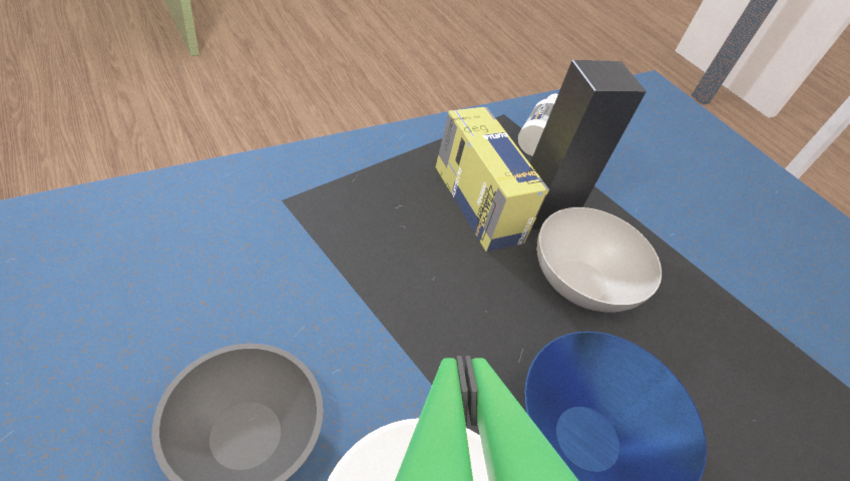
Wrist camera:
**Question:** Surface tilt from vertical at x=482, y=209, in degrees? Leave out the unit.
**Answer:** 0

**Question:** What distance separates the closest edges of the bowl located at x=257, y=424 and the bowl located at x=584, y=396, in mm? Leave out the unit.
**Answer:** 152

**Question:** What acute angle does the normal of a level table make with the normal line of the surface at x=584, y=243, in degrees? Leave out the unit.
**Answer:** 39

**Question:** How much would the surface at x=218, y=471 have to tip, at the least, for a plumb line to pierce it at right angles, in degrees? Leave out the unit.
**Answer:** 42

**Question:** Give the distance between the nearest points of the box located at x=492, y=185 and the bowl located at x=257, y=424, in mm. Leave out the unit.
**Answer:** 242

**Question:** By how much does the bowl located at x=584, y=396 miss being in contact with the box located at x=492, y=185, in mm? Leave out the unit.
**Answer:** 140

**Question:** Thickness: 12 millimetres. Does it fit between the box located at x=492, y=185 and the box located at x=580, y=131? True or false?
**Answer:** true

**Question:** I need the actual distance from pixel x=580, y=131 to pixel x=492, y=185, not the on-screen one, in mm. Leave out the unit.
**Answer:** 99

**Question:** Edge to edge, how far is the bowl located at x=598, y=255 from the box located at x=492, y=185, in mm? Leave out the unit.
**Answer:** 11

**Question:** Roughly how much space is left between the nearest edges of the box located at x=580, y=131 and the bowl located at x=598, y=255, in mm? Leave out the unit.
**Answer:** 14

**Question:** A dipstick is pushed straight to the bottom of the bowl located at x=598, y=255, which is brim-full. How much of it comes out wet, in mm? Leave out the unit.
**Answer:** 47

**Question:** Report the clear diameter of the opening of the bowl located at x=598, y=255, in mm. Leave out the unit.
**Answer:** 125

